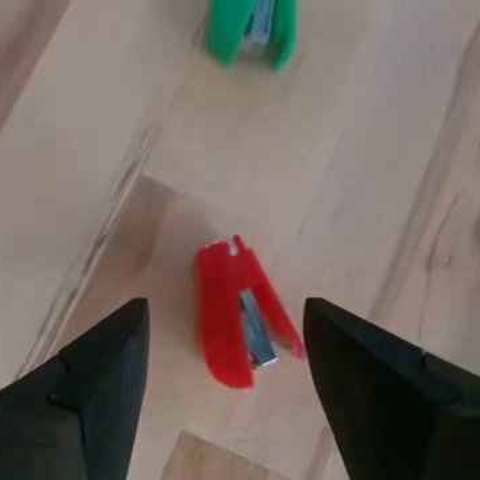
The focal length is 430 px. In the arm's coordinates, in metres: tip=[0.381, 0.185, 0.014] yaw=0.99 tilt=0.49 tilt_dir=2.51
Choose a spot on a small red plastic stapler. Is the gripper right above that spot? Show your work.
Small red plastic stapler: at (244, 327)
Spot straight below the gripper: (231, 312)
Offset right in the picture ≈ 0.004 m
Offset up in the picture ≈ -0.004 m
Picture right, in the arm's axes = (cos(yaw), sin(yaw)) = (cos(0.99), sin(0.99)) = (0.549, 0.836)
Picture up, in the arm's axes = (-sin(yaw), cos(yaw)) = (-0.836, 0.549)
Move = offset right × picture right + offset up × picture up = 0.004 × (0.549, 0.836) + (-0.004) × (-0.836, 0.549) = (0.006, 0.001) m
New position = tip + move = (0.381, 0.185) + (0.006, 0.001) = (0.387, 0.186) m
Distance to move = √(0.006² + 0.001²) = 0.006 m
Lined up (within 0.02 m)? 0.006 < 0.02, so yes
